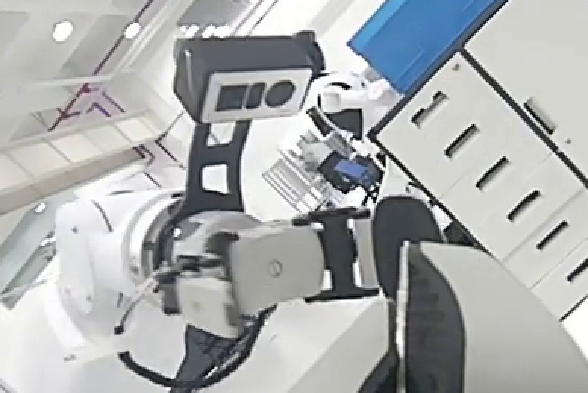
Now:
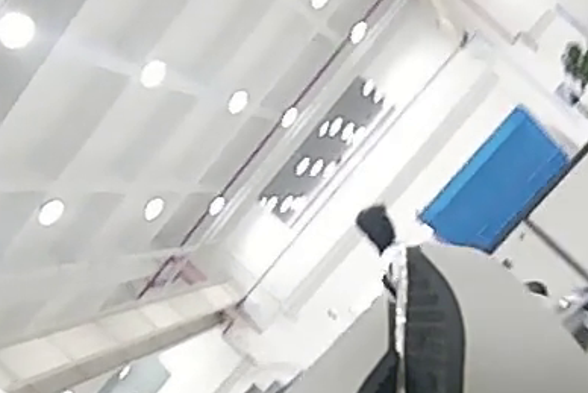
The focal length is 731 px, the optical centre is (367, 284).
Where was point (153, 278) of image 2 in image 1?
[66, 108]
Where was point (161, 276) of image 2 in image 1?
[74, 107]
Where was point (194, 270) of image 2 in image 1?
[110, 101]
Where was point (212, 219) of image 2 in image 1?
[128, 45]
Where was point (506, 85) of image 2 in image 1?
out of view
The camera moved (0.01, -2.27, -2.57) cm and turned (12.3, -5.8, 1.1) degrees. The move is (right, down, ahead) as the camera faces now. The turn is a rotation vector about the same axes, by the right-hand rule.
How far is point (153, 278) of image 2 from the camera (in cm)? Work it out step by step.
In image 1: (66, 108)
Lens distortion: too large to triangulate
Depth by eye: about 653.9 cm
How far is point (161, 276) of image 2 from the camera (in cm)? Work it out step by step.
In image 1: (74, 107)
Lens distortion: too large to triangulate
Depth by eye: about 655.3 cm
